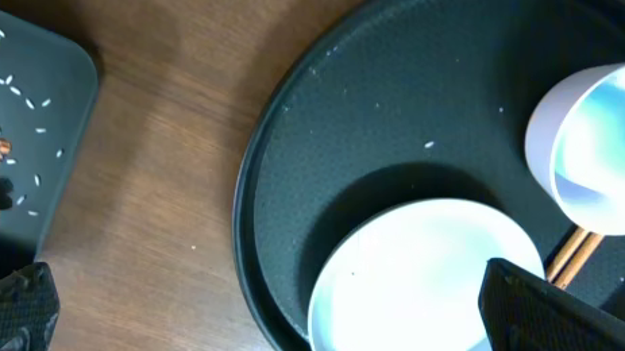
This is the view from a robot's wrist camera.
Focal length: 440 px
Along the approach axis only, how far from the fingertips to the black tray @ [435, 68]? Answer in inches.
8.9 in
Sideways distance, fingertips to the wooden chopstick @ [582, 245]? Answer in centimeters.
right by 25.4 cm
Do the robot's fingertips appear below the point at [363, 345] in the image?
no
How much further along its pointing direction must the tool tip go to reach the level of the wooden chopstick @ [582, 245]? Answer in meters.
0.208 m
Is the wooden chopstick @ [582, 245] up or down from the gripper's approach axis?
down
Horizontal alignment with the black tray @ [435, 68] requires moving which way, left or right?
right
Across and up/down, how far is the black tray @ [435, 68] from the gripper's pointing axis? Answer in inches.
right by 4.5 in, down by 1.0 in
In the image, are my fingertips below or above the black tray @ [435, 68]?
below
